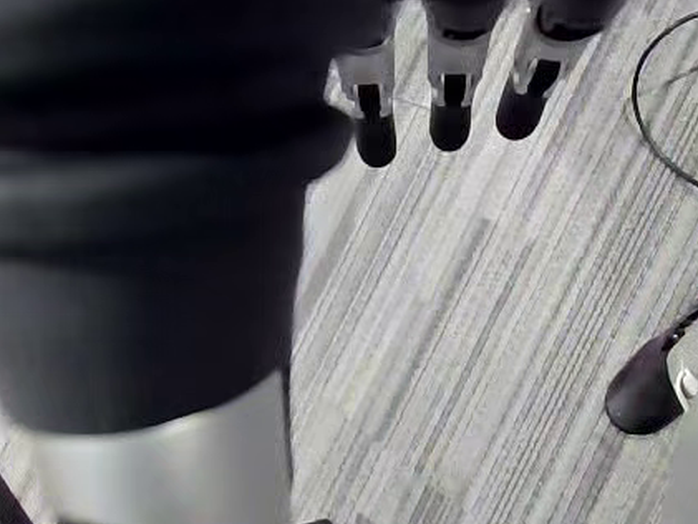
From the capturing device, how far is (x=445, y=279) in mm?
719

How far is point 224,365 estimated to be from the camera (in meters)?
0.064

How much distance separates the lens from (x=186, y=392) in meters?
0.064

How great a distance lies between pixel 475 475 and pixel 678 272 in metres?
0.353

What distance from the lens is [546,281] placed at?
2.089 ft

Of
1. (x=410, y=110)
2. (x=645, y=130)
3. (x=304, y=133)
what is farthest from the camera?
(x=410, y=110)

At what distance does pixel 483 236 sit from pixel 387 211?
0.553 feet

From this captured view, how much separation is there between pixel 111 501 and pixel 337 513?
2.498 ft

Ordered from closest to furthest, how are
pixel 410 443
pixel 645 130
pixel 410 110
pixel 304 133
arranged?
pixel 304 133 → pixel 645 130 → pixel 410 443 → pixel 410 110

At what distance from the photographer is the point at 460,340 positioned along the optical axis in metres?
0.688

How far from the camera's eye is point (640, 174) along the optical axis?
59.6cm

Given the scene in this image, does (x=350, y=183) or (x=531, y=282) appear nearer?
(x=531, y=282)

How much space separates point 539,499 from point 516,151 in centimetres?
45.3

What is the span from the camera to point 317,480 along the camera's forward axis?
30.63 inches

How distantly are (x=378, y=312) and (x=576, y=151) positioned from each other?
0.362 m

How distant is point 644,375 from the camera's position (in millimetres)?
533

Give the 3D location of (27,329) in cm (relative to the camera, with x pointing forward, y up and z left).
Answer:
(5.7, -0.7, 3.4)

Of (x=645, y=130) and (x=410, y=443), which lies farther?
(x=410, y=443)

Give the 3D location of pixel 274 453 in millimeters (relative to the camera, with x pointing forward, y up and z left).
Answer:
(75, -28, 11)

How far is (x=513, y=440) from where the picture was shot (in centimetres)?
62.5

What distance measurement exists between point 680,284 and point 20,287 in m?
0.648

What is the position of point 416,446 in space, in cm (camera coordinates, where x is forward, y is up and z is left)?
(69.6, -25.5, -9.5)

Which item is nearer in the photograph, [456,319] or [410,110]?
[456,319]
